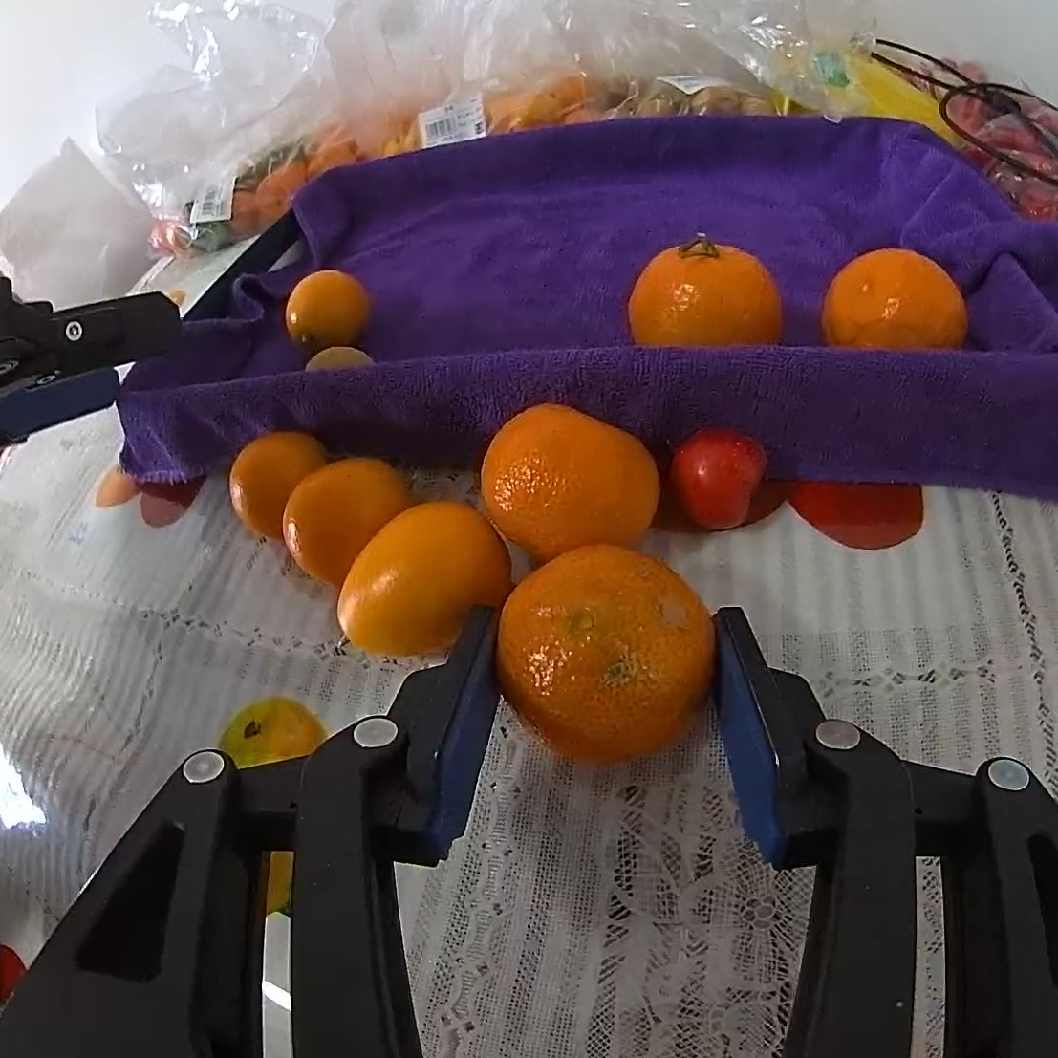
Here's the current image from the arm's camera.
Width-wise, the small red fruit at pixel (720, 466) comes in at 2.0 cm.
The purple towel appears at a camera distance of 24.5 cm.
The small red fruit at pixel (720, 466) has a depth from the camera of 13.3 cm.
